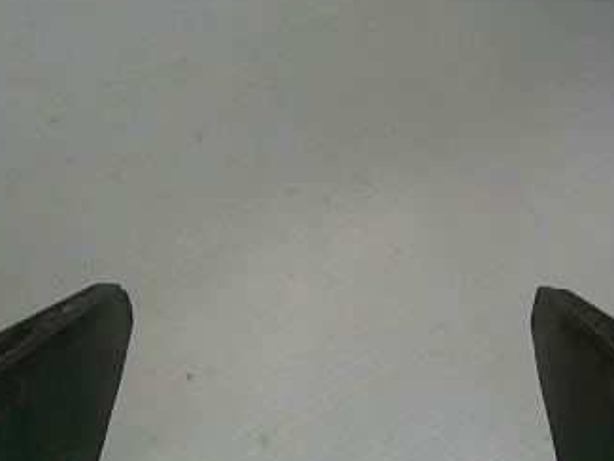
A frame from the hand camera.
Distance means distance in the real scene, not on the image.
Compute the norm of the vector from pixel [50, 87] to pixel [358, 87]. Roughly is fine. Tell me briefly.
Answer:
From pixel [50, 87] to pixel [358, 87] it is 16 cm.
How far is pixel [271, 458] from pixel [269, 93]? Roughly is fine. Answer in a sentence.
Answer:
Measured point to point, pixel [271, 458] and pixel [269, 93] are 18 cm apart.
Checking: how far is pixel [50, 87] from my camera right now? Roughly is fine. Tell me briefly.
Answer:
Pixel [50, 87] appears at a camera distance of 37 cm.
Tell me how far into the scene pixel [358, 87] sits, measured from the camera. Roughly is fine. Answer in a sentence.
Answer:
The distance from the camera to pixel [358, 87] comes out to 40 cm.
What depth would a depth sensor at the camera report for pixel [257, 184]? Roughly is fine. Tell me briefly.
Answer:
The photo places pixel [257, 184] at a depth of 37 cm.
